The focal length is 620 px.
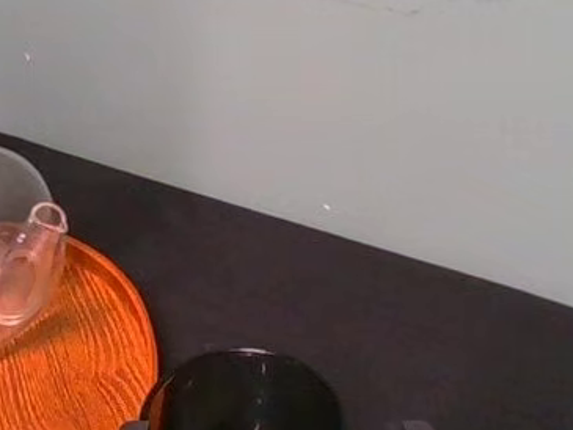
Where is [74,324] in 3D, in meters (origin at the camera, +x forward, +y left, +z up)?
(0.324, 0.114, -0.059)

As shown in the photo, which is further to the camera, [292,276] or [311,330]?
[292,276]

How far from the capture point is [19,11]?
513 millimetres

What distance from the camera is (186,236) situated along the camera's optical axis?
0.416 meters

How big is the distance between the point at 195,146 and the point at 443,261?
19.9 centimetres

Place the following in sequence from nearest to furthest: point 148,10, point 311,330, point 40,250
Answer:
point 40,250 → point 311,330 → point 148,10

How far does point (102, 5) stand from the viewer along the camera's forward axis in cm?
46.1

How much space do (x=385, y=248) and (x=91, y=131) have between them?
0.272 meters

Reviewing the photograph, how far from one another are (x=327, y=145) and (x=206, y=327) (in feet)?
0.481

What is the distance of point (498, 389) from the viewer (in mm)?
290

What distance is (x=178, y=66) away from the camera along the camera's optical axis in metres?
0.444

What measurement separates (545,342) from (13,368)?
0.269 m

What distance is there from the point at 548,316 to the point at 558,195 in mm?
66

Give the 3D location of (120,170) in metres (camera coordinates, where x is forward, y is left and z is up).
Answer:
(0.514, 0.139, 0.037)

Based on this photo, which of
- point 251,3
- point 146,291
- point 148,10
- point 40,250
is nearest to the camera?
point 40,250

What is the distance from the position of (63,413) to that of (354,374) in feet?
0.449

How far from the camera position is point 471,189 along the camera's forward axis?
14.38 inches

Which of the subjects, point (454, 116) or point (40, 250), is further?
point (454, 116)

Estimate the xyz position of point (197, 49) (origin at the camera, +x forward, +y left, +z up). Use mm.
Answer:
(430, 62, 113)

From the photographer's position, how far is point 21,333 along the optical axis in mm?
297

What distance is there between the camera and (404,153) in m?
0.378

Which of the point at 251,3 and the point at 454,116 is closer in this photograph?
the point at 454,116

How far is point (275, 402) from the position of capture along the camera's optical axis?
0.746 ft
